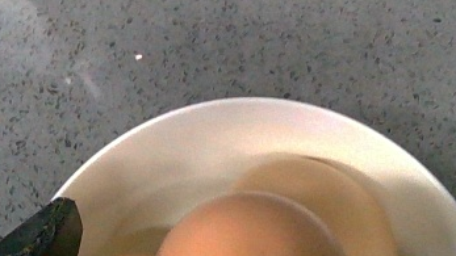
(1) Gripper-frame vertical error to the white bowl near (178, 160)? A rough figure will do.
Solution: down by 2 centimeters
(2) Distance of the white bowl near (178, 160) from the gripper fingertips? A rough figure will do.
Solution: 6 centimeters
